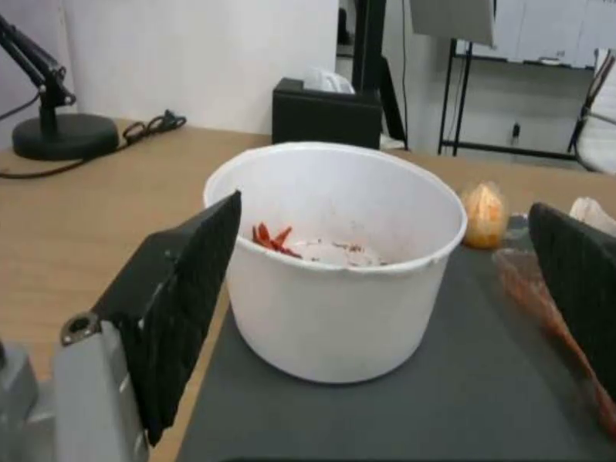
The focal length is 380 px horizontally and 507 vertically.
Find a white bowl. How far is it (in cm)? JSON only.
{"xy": [333, 321], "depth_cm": 26.3}
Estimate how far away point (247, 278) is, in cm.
27.1
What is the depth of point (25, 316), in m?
0.319
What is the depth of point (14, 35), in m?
0.574
